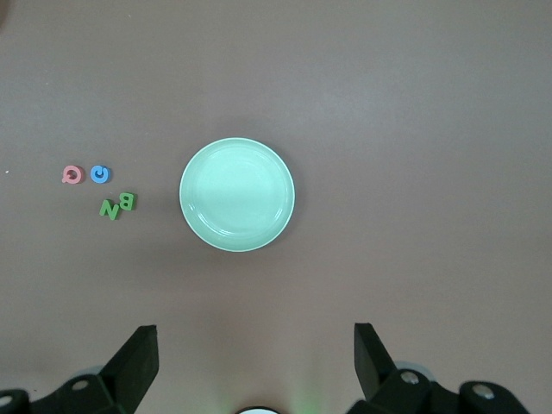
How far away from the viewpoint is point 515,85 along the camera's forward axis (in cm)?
55.9

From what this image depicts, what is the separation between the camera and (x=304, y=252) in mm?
616

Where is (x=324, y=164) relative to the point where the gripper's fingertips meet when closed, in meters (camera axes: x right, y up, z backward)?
(0.093, 0.137, -0.423)

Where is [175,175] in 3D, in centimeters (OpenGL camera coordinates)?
(-18.2, 5.9, -59.4)

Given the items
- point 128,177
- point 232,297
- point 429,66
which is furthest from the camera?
point 232,297

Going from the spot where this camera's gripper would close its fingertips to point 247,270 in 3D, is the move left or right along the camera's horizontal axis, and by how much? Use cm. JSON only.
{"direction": "left", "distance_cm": 4.5}

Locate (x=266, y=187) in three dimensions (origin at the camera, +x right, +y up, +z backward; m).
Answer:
(-0.021, 0.037, -0.592)

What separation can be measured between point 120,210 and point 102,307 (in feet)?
0.655

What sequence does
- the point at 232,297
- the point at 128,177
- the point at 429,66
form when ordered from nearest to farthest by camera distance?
1. the point at 429,66
2. the point at 128,177
3. the point at 232,297

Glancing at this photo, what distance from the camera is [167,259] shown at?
0.622 meters

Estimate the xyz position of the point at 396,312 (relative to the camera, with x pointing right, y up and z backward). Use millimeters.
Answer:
(226, -199, -635)

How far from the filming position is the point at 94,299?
639 millimetres

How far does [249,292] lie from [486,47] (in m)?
0.592

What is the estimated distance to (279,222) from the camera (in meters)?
0.591

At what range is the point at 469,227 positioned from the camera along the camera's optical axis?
603 mm

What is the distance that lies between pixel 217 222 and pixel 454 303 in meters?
0.472

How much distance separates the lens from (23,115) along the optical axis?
0.579m

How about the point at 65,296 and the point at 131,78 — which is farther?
the point at 65,296

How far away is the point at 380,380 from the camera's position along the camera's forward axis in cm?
11.2

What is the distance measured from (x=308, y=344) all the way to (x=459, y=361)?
30.0 centimetres

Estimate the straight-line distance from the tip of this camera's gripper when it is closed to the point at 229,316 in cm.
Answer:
50.6

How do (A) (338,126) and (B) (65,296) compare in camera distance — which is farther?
(B) (65,296)

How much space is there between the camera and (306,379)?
66.3 cm

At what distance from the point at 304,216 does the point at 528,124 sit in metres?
0.417

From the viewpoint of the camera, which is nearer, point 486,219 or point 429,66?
point 429,66

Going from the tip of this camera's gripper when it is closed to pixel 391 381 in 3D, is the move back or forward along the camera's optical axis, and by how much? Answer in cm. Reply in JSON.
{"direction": "back", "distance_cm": 6.1}

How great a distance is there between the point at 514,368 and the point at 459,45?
0.619 metres
